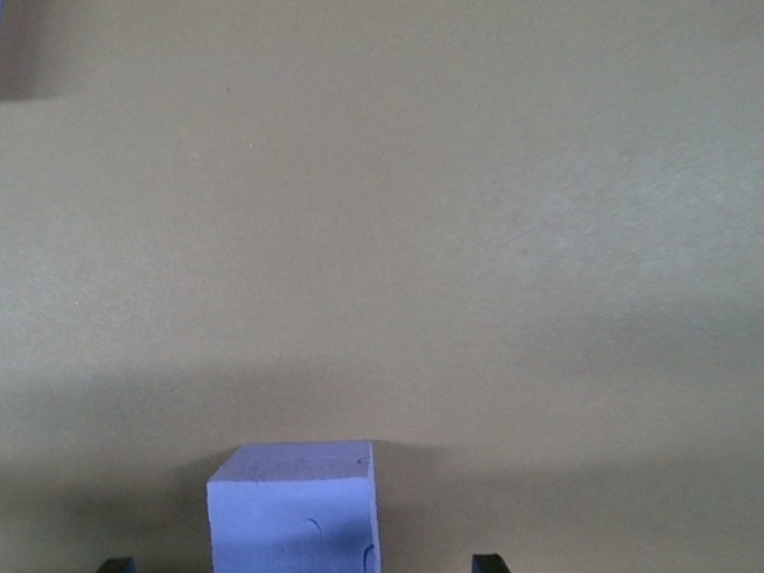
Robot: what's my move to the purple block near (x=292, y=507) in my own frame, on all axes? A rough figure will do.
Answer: left 1 centimeter / up 0 centimeters / forward 4 centimeters
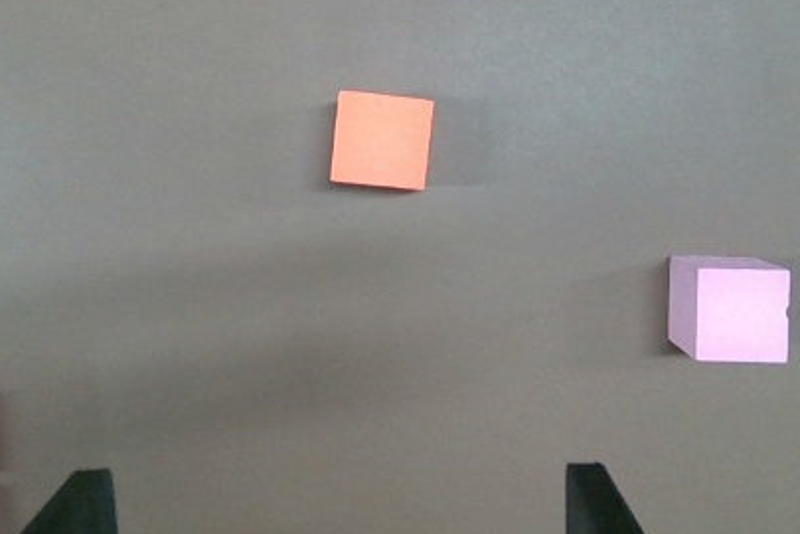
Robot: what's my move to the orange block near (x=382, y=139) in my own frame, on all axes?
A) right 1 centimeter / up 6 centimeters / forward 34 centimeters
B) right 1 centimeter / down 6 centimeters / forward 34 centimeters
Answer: A) right 1 centimeter / up 6 centimeters / forward 34 centimeters
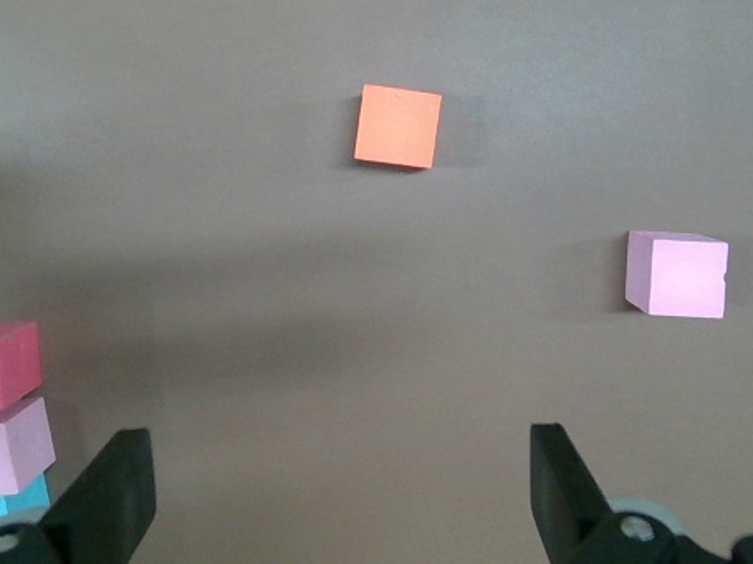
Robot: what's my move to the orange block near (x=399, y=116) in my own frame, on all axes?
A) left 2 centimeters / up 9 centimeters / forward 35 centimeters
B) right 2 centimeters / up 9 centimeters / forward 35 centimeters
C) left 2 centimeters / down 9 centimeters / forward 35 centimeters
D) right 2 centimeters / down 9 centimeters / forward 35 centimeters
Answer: B) right 2 centimeters / up 9 centimeters / forward 35 centimeters
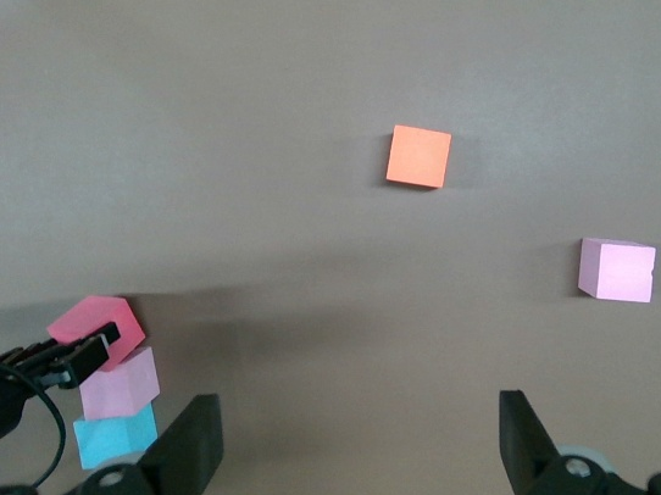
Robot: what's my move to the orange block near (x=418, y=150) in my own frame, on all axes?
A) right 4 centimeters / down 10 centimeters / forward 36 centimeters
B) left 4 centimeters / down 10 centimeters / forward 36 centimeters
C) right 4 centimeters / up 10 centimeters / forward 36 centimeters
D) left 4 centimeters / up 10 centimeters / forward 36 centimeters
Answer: C) right 4 centimeters / up 10 centimeters / forward 36 centimeters
